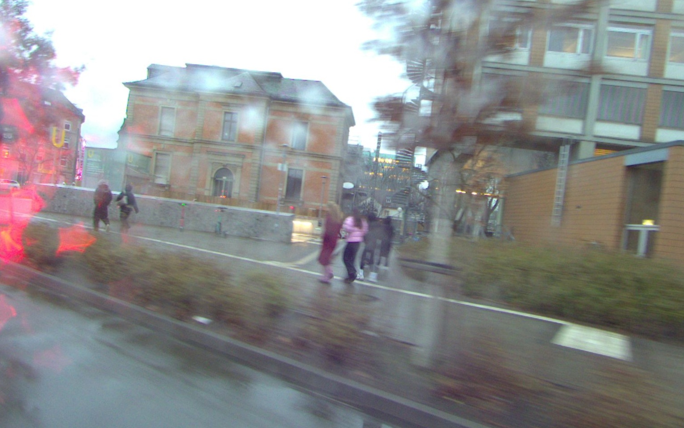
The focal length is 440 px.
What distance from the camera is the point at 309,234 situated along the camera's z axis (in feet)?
104

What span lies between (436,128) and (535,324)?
16.4 feet

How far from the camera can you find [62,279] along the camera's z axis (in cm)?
723

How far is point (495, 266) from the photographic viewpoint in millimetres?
10651

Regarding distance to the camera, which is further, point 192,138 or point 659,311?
point 192,138

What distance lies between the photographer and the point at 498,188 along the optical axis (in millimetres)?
14994

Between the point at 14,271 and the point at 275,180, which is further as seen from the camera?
the point at 275,180

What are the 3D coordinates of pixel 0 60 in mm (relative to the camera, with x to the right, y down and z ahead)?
(-7502, -3228, 9842)

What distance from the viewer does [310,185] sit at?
3923 centimetres

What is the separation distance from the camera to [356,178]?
188ft

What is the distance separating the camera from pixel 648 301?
321 inches

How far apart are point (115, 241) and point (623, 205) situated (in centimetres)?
1713

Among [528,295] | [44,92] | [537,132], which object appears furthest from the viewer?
[44,92]

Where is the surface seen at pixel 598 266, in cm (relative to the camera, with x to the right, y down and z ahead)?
(519, 102, 893)

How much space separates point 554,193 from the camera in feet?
71.6

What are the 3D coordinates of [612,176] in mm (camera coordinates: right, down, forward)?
(10623, -1401, 17460)

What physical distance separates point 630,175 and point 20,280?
1893 centimetres

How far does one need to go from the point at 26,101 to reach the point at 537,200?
72.7ft

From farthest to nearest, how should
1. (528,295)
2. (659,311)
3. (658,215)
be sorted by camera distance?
(658,215), (528,295), (659,311)

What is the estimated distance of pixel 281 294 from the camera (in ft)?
21.2

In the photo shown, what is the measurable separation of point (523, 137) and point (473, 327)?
11.4 feet

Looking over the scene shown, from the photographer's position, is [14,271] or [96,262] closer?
[96,262]

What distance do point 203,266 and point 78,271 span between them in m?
2.36
